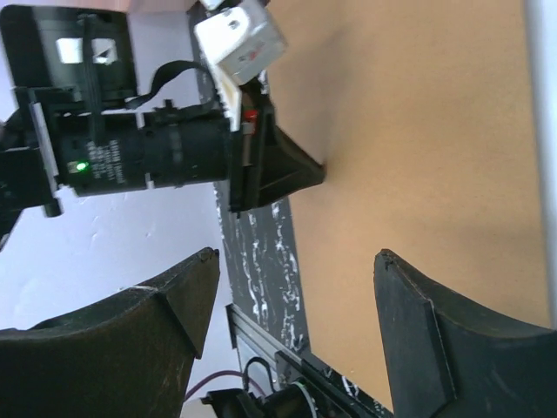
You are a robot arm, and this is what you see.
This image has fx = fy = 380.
### Compute the depth of the surface at x=16, y=97 in camera coordinates. Give it in millimetres. Just the number.
240

### Compute the depth of the surface at x=325, y=306 in camera coordinates. Give it in millimetres. Just the number.
421

### Compute the depth of the surface at x=458, y=222 in camera coordinates. Give it in millimetres. Just the number.
245

### Compute the depth of the surface at x=318, y=199 in camera coordinates. Give it in millimetres. Just the number.
397

### Compute the depth of the surface at x=236, y=295 in camera coordinates. Give it in millimetres. Just the number.
713

### Compute the depth of the surface at x=518, y=384 in camera coordinates. Give it in millimetres. Just the number.
50

